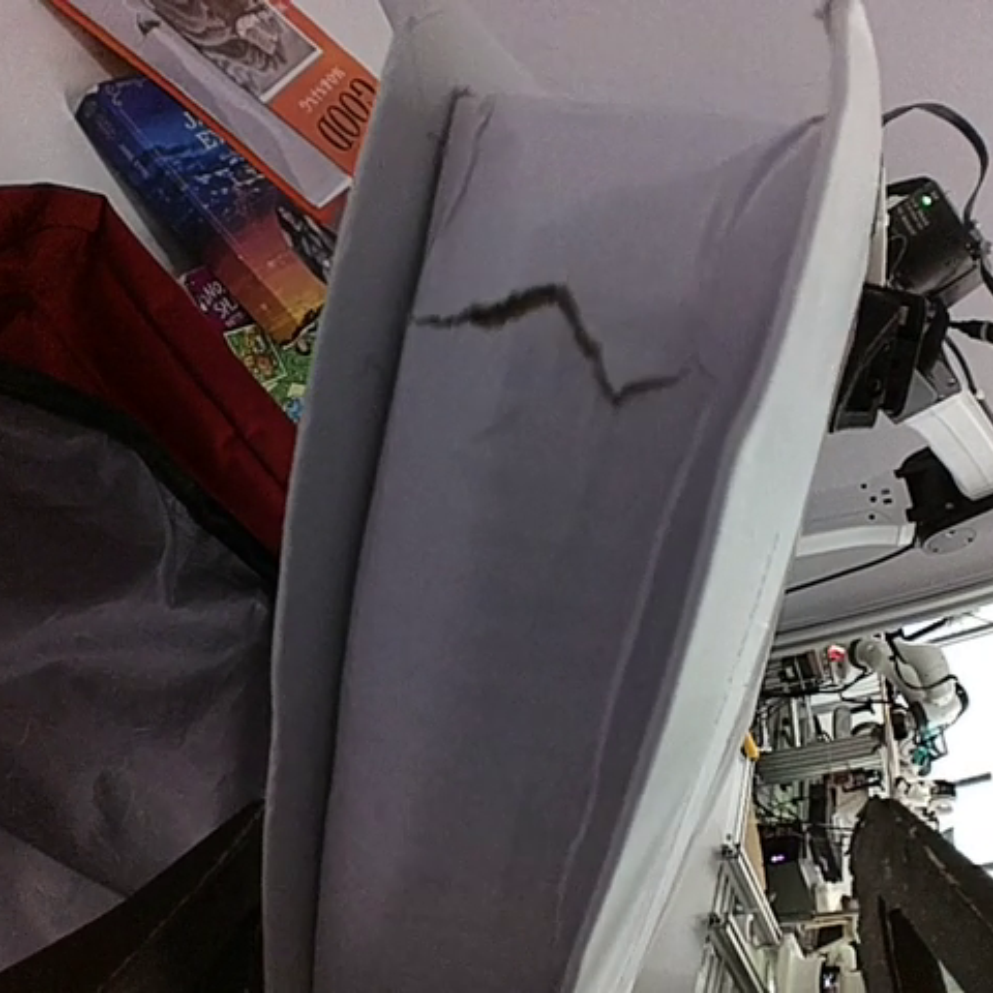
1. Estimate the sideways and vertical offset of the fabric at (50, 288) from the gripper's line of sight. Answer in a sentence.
The alignment correction needed for the fabric at (50, 288) in the gripper's own frame is 0.220 meters to the left and 0.063 meters up.
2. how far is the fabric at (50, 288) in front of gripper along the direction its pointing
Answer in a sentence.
Moving straight along its axis, the tool tip reaches the level of the fabric at (50, 288) after 0.175 meters.
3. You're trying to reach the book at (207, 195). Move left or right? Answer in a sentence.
Compared with the jaws, the book at (207, 195) is off to the left.
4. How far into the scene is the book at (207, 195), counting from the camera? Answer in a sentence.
The depth at the book at (207, 195) is 0.354 meters.
